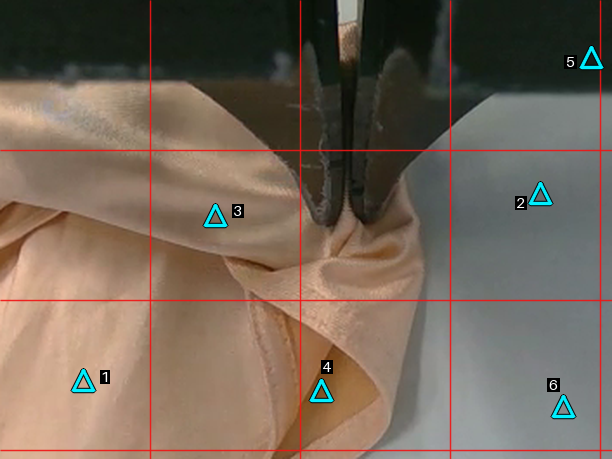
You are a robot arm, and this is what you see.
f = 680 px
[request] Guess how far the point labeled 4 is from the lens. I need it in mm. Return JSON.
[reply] {"result_mm": 145}
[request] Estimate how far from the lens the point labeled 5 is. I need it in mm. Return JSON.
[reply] {"result_mm": 33}
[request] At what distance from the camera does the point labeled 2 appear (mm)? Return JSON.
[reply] {"result_mm": 126}
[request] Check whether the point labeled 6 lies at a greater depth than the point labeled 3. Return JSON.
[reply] {"result": false}
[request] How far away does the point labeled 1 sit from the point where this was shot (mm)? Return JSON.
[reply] {"result_mm": 198}
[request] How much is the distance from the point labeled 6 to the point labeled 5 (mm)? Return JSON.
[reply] {"result_mm": 90}
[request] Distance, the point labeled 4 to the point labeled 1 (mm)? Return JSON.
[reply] {"result_mm": 87}
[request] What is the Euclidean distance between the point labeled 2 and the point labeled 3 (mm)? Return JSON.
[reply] {"result_mm": 83}
